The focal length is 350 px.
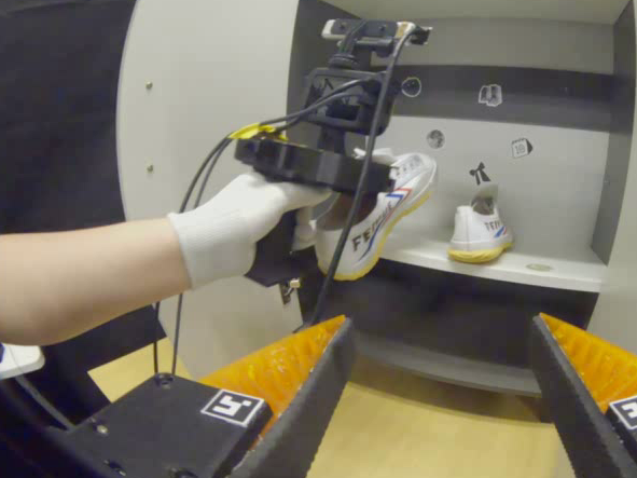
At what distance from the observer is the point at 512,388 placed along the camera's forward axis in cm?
39.2

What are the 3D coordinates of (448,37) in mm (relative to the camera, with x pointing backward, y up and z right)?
(-521, 440, 222)

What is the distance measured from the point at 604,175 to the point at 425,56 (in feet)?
1.437

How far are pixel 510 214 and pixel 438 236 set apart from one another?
18.8cm

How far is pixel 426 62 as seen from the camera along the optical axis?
569mm

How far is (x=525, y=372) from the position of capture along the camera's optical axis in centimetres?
41.6

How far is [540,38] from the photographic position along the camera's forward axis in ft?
1.355

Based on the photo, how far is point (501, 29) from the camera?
17.78 inches

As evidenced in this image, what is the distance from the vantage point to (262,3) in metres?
0.375

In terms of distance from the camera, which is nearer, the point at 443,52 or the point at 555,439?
the point at 555,439

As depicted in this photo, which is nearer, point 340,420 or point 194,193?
point 194,193

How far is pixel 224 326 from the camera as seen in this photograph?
47.7 centimetres

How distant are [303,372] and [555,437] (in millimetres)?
539

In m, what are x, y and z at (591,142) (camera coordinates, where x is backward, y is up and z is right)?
(-0.429, 0.181, 0.457)

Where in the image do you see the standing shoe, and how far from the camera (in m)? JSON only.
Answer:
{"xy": [481, 232], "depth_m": 0.394}

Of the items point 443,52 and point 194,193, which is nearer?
point 194,193

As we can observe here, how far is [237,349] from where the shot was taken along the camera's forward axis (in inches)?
19.75

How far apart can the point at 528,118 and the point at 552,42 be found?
17.3 cm
